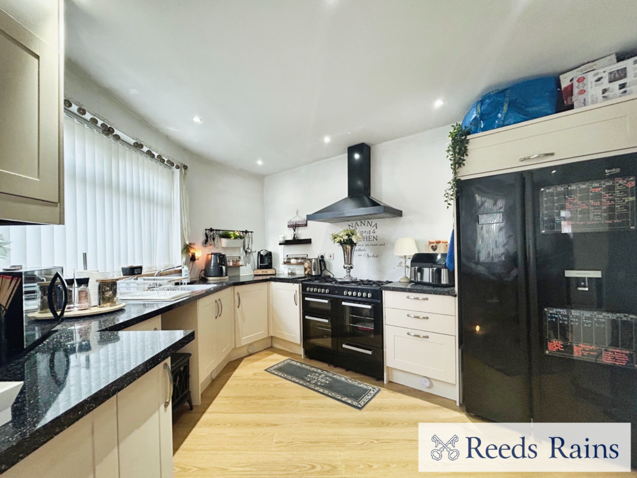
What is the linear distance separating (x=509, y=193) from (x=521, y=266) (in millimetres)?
499

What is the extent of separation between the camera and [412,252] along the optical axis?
103 inches

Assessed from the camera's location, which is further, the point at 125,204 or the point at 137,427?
the point at 125,204

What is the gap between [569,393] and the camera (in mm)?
1567

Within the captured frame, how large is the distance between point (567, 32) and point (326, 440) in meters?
2.88

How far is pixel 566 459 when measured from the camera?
1533 mm

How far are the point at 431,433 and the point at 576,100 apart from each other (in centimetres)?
243

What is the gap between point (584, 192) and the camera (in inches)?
60.6

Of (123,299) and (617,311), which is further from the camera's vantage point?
(123,299)

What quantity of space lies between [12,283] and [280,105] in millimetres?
2003

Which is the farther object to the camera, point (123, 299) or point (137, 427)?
point (123, 299)

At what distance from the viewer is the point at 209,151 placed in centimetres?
316

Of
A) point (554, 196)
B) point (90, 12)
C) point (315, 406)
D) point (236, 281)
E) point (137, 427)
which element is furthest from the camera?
point (236, 281)

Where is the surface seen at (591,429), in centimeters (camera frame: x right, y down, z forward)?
(163, 114, 152)

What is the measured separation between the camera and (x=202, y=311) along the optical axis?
214 cm

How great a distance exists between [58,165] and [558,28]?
8.33ft

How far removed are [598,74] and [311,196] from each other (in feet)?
9.19

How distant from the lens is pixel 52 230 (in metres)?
1.64

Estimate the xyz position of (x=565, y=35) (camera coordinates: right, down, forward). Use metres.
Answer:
(1.44, -1.19, 1.49)

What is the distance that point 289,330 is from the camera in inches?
119

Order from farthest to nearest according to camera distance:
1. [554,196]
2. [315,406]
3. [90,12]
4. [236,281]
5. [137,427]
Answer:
[236,281] → [315,406] → [554,196] → [90,12] → [137,427]

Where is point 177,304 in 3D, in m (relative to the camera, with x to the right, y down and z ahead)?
(-0.96, 0.44, 1.72)

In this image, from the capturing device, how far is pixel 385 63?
1708mm
